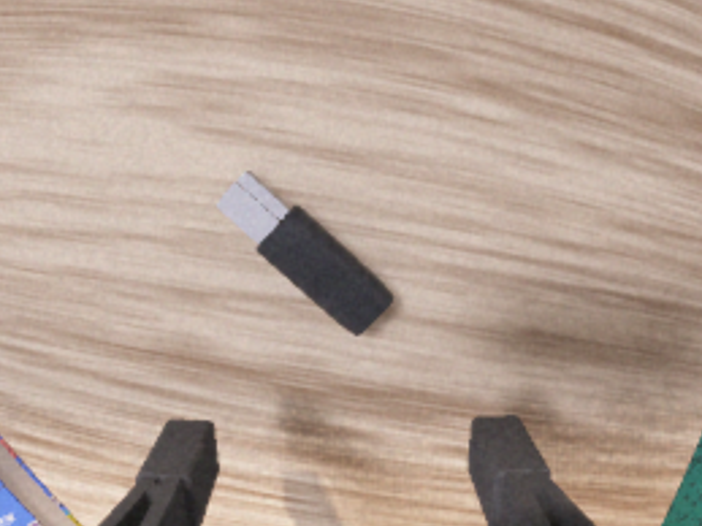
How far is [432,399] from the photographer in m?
0.170

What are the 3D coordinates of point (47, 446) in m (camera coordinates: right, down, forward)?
(-0.099, 0.058, 0.172)

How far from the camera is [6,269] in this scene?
159 millimetres

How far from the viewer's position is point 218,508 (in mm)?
177

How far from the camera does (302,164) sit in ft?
0.508

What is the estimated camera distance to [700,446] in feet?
0.580

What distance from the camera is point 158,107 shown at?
15.1 cm

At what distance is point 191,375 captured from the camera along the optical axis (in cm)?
16.7

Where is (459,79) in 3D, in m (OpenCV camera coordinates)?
(0.028, -0.048, 0.151)

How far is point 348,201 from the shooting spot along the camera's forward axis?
157 mm
